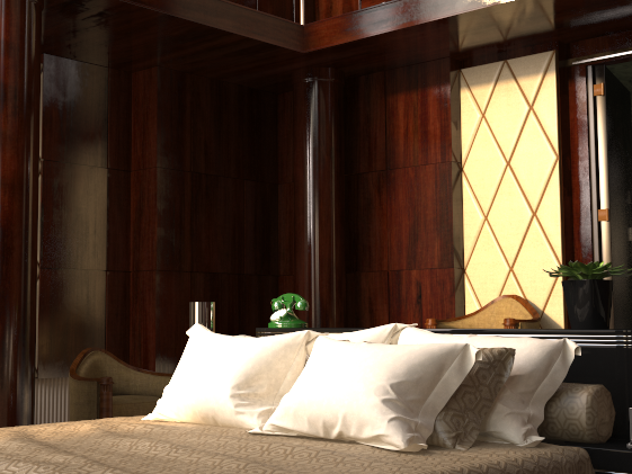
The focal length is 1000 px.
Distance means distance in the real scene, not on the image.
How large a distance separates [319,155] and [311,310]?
36.1 inches

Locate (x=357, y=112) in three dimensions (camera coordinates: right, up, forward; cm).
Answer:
(26, 78, 623)

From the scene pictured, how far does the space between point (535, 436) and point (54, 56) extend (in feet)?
13.0

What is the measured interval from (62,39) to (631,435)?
3.81m

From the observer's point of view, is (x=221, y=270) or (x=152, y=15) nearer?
(x=152, y=15)

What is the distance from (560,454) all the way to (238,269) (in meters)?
4.00

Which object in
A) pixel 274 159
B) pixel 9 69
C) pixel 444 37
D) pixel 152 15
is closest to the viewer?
pixel 9 69

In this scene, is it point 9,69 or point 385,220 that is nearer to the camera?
point 9,69

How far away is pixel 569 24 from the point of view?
5.22m

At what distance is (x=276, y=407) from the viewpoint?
2.79m

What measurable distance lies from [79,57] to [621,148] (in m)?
3.14

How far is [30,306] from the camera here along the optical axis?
4331mm

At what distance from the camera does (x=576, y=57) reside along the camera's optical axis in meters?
5.53

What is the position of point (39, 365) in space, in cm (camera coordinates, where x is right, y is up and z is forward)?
(-152, -71, 542)

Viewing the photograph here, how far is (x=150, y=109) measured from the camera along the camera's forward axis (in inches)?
232

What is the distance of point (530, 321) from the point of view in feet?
16.7

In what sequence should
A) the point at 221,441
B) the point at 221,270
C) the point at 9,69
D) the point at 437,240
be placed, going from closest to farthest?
1. the point at 221,441
2. the point at 9,69
3. the point at 437,240
4. the point at 221,270

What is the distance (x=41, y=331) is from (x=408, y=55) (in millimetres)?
2599

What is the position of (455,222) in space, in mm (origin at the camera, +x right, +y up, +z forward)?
(791, 84, 5754)

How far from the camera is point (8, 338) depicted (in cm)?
423

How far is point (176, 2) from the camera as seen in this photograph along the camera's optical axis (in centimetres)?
495

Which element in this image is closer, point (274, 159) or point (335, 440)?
point (335, 440)

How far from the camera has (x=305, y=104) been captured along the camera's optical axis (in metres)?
6.01
